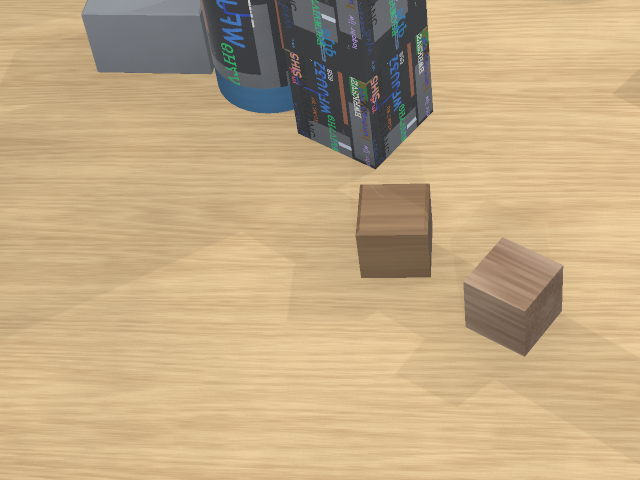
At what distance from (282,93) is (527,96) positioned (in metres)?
0.111

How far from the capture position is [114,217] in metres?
0.613

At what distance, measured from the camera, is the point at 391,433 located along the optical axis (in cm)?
52.1

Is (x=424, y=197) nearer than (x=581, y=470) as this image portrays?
No

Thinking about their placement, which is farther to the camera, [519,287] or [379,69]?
[379,69]

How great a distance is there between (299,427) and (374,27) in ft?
0.535

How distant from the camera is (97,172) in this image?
2.078ft

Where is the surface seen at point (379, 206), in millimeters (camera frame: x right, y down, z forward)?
(24, -13, 561)

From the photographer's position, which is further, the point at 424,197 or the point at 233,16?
the point at 233,16

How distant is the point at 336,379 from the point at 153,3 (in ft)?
0.707

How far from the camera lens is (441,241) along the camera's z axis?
58.3 centimetres

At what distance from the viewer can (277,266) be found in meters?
0.583

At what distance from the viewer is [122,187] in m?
0.625

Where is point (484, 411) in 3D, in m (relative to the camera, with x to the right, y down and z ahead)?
(0.061, 0.064, 0.523)

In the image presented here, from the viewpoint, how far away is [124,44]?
0.664m

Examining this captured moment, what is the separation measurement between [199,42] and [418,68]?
0.111 metres

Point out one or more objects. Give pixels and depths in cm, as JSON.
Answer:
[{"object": "block", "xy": [513, 296], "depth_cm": 52.4}]

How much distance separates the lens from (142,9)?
2.135 ft
